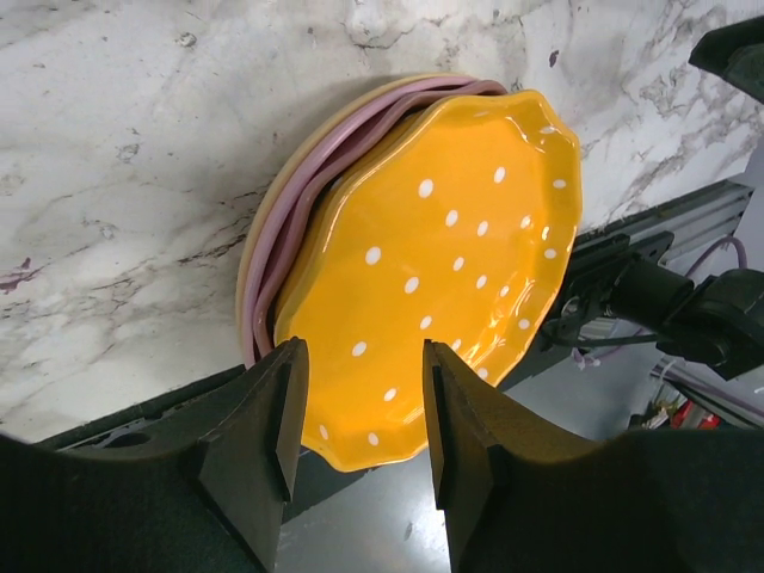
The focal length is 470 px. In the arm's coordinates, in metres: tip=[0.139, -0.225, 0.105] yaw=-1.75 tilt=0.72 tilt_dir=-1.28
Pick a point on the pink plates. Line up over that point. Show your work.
Pink plates: at (293, 191)
Going straight down, the gripper lands at: (306, 300)
Gap right in the image ~ 0.006 m, ignoring height (the point only appears left of the landing spot because of the viewpoint)
Gap up in the image ~ 0.037 m
Image right, in the arm's axes = (cos(yaw), sin(yaw)) = (cos(-1.75), sin(-1.75)) = (-0.178, -0.984)
Image up, in the arm's axes = (-sin(yaw), cos(yaw)) = (0.984, -0.178)
Move = gap right * image right + gap up * image up = 0.006 * (-0.178, -0.984) + 0.037 * (0.984, -0.178) = (0.035, -0.012) m
Target = tip + move = (0.139, -0.225) + (0.035, -0.012) = (0.174, -0.237) m
Distance to move = sqrt(0.035**2 + (-0.012)**2) = 0.037 m
Lined up already (within 0.02 m)? 0.037 >= 0.02, so no
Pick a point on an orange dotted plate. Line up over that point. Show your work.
Orange dotted plate: at (443, 252)
Going straight down, the gripper lands at: (306, 300)
Gap right in the image ~ 0.077 m
Gap up in the image ~ -0.008 m, ignoring height (the point only appears above the landing spot because of the viewpoint)
Image right, in the arm's axes = (cos(yaw), sin(yaw)) = (cos(-1.75), sin(-1.75)) = (-0.178, -0.984)
Image up, in the arm's axes = (-sin(yaw), cos(yaw)) = (0.984, -0.178)
Move = gap right * image right + gap up * image up = 0.077 * (-0.178, -0.984) + (-0.008) * (0.984, -0.178) = (-0.022, -0.074) m
Target = tip + move = (0.139, -0.225) + (-0.022, -0.074) = (0.117, -0.299) m
Distance to move = sqrt((-0.022)**2 + (-0.074)**2) = 0.077 m
Lined up already (within 0.02 m)? 0.077 >= 0.02, so no
